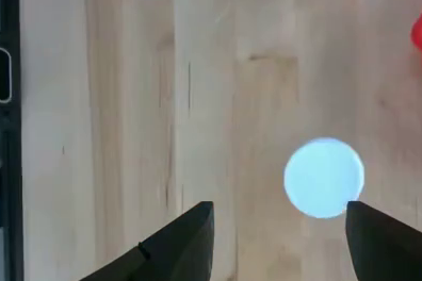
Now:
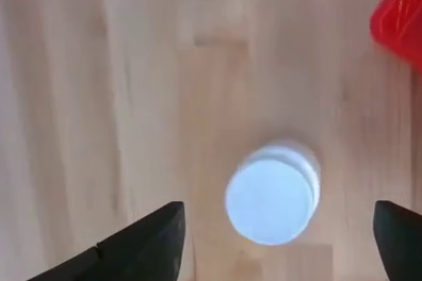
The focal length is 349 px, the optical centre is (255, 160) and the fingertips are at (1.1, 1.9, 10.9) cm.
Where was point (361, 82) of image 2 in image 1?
[398, 92]
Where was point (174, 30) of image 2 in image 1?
[231, 47]
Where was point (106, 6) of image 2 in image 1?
[174, 25]
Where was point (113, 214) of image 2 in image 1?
[164, 214]
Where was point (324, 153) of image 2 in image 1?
[363, 158]
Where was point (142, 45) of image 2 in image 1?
[203, 59]
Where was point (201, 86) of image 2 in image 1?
[254, 97]
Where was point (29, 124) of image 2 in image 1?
[97, 125]
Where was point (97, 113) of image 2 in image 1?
[158, 117]
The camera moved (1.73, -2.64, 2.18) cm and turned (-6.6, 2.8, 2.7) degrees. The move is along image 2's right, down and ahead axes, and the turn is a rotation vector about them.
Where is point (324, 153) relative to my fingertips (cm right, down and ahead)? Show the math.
In image 1: (363, 158)
Lens distortion: small
With the camera's turn undone = (363, 158) rotated by (6.6, -2.8, -2.7) degrees = (344, 113)
Shift in y = 113 - 153 = -40 px
Pixels from centre = 113 - 160 = -47 px
Depth = (focal length * move down - pixels from centre * move ahead) / shift = (349 * (-2.64) - (-47) * 2.18) / (-40) = (-921.36 - (-102.46)) / (-40) = -818.9 / (-40) = 20.5 cm
Right of the camera = (x - centre x) * depth / focal length = (324 - 255) * 20.5 / 349 = 4.1 cm
Down from the camera = (y - centre y) * depth / focal length = (153 - 160) * 20.5 / 349 = -0.4 cm
From the fingertips = (right, down, depth) - fingertips = (4.1, -0.4, 20.5) - (1.1, 1.9, 10.9) = (3.0, -2.3, 9.6) cm
Between the fingers? no
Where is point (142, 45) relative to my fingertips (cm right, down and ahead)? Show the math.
In image 1: (203, 59)
Lens distortion: small
With the camera's turn undone = (203, 59) rotated by (6.6, -2.8, -2.7) degrees = (177, 16)
Shift in x = 177 - 142 = 35 px
Pixels from centre = 177 - 255 = -78 px
Depth = (focal length * move right - pixels from centre * move ahead) / shift = (349 * 1.73 - (-78) * 2.18) / 35 = (603.77 - (-170.04)) / 35 = 773.81 / 35 = 22.1 cm
Right of the camera = (x - centre x) * depth / focal length = (142 - 255) * 22.1 / 349 = -7.2 cm
Down from the camera = (y - centre y) * depth / focal length = (45 - 160) * 22.1 / 349 = -7.3 cm
From the fingertips = (right, down, depth) - fingertips = (-7.2, -7.3, 22.1) - (1.1, 1.9, 10.9) = (-8.3, -9.2, 11.2) cm
Between the fingers? no
